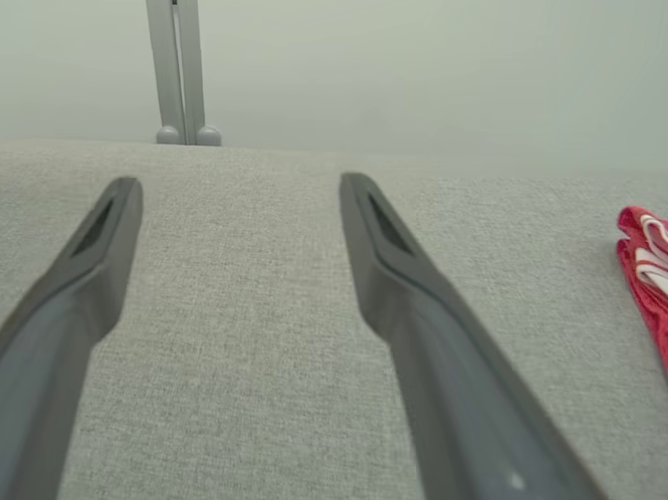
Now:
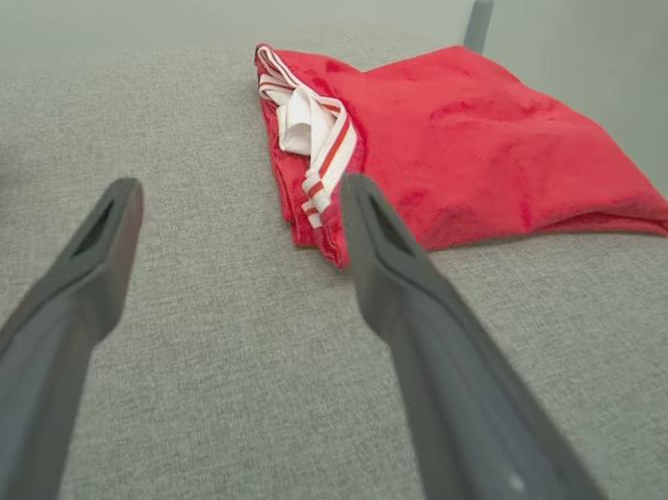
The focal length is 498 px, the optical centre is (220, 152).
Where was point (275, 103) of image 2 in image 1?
out of view
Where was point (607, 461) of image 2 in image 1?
out of view
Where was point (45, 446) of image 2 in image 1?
on the gripper
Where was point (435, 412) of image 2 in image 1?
on the gripper
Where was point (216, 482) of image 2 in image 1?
out of view
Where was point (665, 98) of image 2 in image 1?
out of view
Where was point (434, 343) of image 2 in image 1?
on the gripper
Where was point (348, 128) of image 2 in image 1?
out of view
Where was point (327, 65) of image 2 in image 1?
out of view
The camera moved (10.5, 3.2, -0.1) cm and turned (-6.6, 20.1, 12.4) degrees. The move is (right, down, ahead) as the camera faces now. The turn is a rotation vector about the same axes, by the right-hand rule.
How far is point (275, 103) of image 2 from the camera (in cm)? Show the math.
Match in image 1: out of view, so can't triangulate
Depth by eye ≈ 32.6 cm
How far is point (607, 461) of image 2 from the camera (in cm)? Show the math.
Match in image 1: out of view, so can't triangulate
Depth by eye ≈ 17.0 cm
